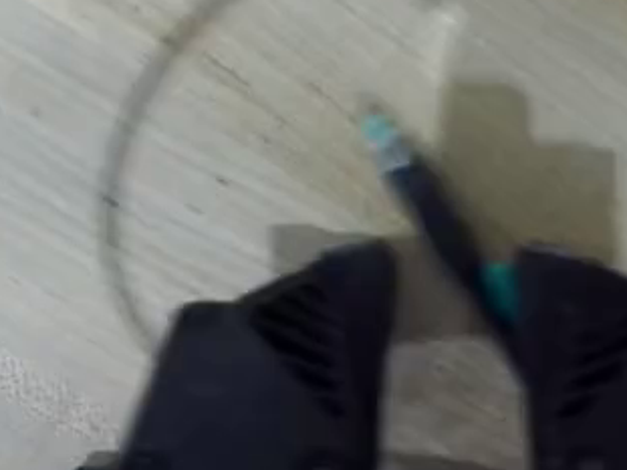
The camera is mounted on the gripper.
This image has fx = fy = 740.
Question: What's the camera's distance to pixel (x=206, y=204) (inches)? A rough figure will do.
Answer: 8 inches

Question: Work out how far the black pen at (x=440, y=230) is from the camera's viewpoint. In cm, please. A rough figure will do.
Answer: 20 centimeters

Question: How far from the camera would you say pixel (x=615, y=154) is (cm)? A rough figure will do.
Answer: 19 centimeters

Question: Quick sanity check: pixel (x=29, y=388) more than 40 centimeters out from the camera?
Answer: No

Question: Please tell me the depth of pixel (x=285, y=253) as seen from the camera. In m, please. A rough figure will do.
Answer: 0.21 meters

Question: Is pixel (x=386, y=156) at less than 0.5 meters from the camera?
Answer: Yes

